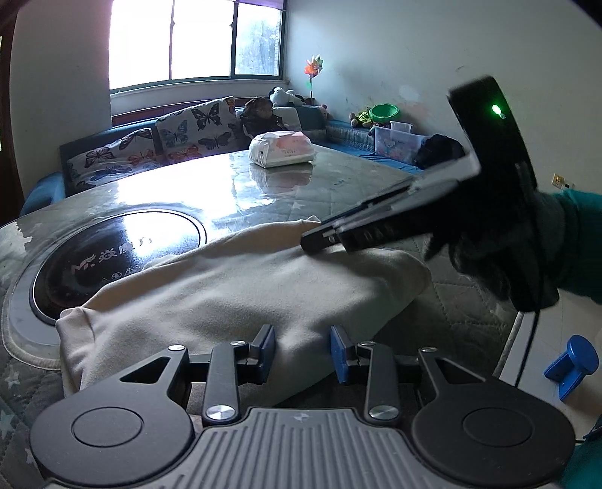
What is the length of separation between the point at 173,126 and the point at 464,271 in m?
1.96

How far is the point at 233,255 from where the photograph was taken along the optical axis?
0.24 m

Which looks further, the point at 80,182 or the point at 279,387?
the point at 80,182

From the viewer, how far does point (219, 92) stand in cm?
240.2

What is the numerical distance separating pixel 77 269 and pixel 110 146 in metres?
1.62

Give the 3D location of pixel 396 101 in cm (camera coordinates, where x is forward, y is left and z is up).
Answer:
(205.8, -82.4, 143.5)

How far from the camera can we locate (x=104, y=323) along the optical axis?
0.524 feet

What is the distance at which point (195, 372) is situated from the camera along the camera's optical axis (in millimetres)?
91

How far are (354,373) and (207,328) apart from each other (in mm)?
100

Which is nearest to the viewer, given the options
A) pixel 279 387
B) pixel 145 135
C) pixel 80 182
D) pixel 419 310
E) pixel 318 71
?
pixel 279 387

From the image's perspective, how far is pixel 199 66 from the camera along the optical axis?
2208mm

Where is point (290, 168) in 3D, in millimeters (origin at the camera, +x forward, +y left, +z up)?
(549, 25, 196)

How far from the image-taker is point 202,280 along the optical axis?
8.17 inches

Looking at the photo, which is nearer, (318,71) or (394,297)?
(394,297)

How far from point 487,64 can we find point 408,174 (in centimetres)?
187.3

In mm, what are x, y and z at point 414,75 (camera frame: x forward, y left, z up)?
(1817, -939, 1586)

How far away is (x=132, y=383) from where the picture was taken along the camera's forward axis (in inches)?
2.54

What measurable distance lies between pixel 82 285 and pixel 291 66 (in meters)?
3.42

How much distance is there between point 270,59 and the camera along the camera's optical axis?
267.1 cm

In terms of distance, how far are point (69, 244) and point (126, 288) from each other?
21.3cm

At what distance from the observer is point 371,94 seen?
2.21m

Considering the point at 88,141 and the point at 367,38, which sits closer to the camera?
the point at 88,141

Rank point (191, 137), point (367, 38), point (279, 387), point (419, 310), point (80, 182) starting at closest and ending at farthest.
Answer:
point (279, 387) → point (419, 310) → point (80, 182) → point (191, 137) → point (367, 38)
